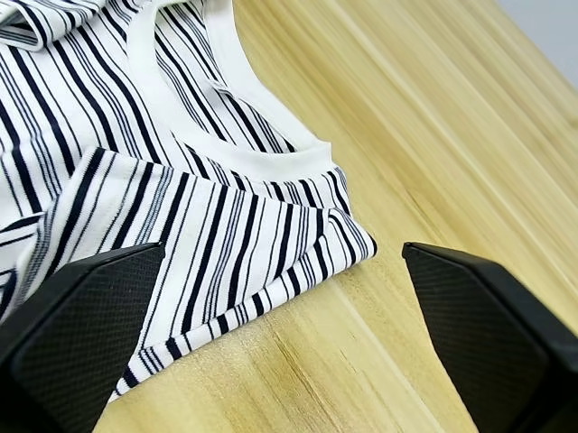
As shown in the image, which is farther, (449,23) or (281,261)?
(449,23)

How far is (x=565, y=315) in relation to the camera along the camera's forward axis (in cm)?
22.0

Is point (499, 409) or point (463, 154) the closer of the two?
point (499, 409)

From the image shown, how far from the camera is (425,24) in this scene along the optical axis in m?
0.353

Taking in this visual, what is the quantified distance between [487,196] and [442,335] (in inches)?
8.95

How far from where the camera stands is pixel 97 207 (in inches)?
4.78

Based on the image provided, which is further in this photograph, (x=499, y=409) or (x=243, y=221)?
(x=243, y=221)

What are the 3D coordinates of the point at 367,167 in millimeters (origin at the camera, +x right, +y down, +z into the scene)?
(60, -51, 209)

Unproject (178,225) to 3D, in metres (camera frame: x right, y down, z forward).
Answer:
(-0.055, -0.004, 0.138)

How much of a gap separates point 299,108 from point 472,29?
406mm

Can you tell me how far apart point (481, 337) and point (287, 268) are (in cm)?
9.7

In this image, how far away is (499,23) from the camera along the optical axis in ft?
1.588

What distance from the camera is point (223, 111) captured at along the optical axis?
18.2cm

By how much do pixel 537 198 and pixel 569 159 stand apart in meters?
0.154

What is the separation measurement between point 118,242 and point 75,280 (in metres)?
0.069

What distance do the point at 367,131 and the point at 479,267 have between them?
187mm

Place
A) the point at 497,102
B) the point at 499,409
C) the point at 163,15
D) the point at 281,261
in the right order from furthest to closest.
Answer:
1. the point at 497,102
2. the point at 163,15
3. the point at 281,261
4. the point at 499,409

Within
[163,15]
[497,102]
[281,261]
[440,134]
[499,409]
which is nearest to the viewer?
[499,409]

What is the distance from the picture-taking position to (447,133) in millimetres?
267

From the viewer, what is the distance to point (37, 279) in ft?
0.335

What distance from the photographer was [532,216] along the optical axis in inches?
10.35

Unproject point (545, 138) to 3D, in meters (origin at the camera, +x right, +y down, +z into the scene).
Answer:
(0.337, -0.125, 0.354)

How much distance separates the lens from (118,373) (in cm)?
7.3
